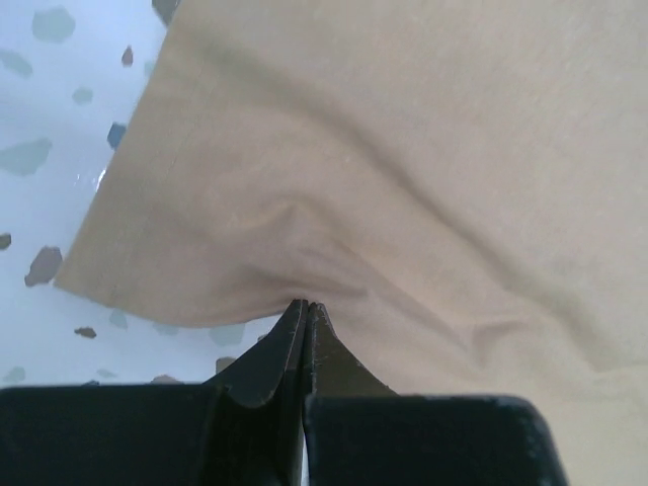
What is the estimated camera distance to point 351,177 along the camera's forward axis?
0.179 m

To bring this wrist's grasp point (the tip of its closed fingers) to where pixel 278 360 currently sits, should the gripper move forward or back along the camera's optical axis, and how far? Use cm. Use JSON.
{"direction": "back", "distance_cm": 6.0}

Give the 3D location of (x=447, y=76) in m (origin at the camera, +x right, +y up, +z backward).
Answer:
(0.051, 0.075, -0.173)

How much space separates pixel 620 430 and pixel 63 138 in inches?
13.18

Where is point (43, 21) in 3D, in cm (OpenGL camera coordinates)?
(-10.6, 8.3, -14.5)

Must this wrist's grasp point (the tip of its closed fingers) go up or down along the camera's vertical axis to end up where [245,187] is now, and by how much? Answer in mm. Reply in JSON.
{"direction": "up", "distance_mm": 50}

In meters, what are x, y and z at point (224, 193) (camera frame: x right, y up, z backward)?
(-0.046, 0.023, -0.170)

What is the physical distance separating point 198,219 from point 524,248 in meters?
0.158

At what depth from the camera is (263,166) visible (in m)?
0.172

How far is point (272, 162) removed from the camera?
17.2 cm

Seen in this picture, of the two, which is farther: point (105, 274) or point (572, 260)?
point (572, 260)

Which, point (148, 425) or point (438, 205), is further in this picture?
point (438, 205)

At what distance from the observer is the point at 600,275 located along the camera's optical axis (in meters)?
0.210

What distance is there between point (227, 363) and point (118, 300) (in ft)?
0.185

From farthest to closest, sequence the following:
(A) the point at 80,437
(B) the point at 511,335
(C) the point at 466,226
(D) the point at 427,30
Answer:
1. (B) the point at 511,335
2. (C) the point at 466,226
3. (D) the point at 427,30
4. (A) the point at 80,437

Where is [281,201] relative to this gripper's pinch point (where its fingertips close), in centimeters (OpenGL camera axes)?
(-1.3, 4.4, -2.6)

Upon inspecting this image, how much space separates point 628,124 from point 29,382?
1.003 ft

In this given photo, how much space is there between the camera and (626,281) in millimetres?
213

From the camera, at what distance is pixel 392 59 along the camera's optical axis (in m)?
0.167

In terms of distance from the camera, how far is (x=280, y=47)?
0.525 ft

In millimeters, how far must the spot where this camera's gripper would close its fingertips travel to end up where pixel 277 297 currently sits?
40

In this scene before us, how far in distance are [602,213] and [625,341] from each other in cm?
8.0

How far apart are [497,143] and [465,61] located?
4.0 cm

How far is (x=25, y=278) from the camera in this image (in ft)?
0.537

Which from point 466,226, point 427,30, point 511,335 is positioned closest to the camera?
point 427,30

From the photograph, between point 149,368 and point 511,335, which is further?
point 511,335

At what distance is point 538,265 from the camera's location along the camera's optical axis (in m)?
0.202
